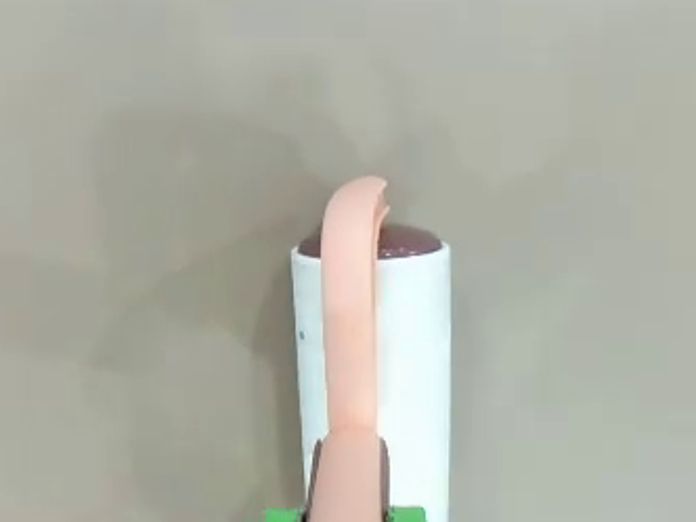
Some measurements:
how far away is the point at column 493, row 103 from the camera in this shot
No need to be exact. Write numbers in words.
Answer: Twenty-five centimetres
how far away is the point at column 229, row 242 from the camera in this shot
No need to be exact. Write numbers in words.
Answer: Twenty-two centimetres
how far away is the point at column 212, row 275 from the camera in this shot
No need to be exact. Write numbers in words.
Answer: Twenty-two centimetres
